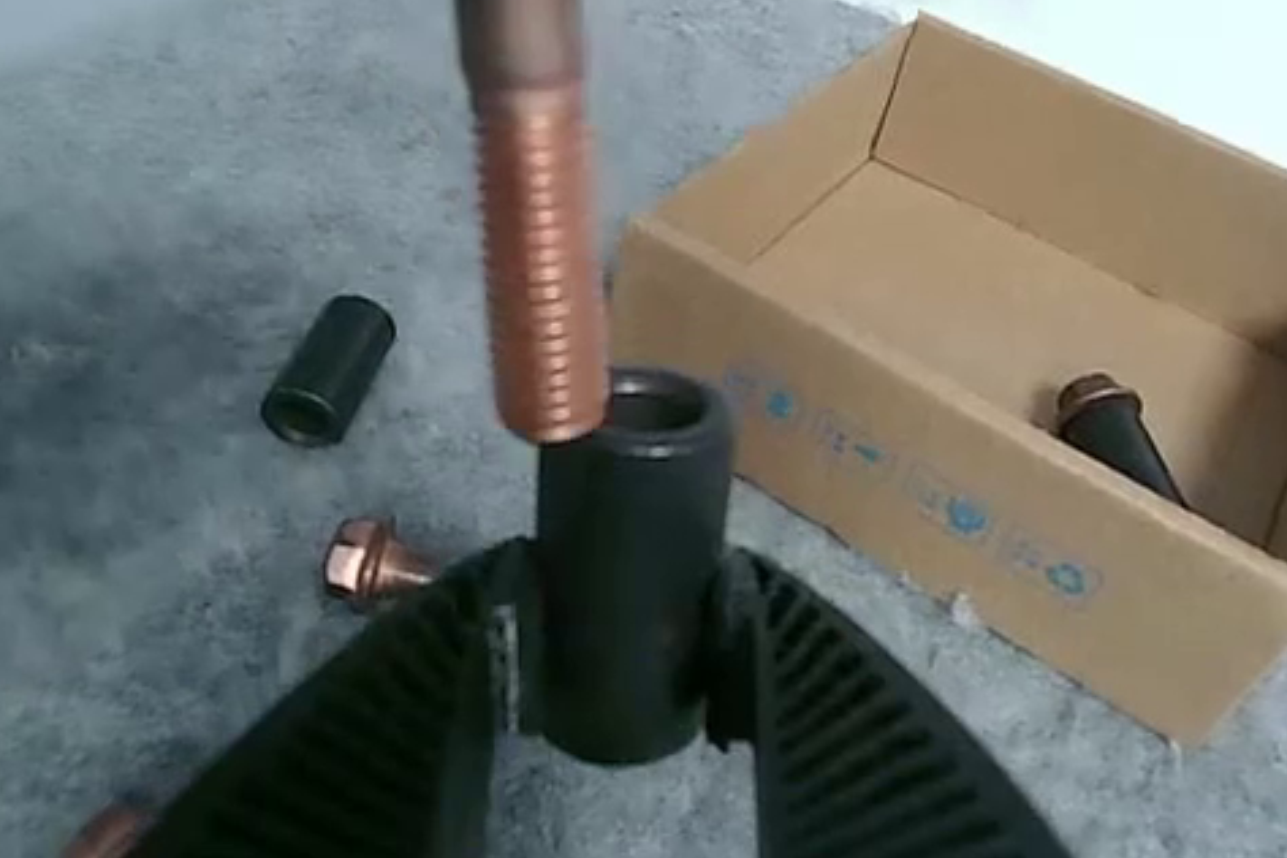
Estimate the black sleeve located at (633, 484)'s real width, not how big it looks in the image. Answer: Somewhere near 1.9 centimeters.
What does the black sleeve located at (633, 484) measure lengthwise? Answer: Approximately 4.1 centimeters.
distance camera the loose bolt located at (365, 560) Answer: It's about 22.9 centimeters away.
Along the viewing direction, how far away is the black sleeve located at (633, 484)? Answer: Roughly 11.6 centimeters.
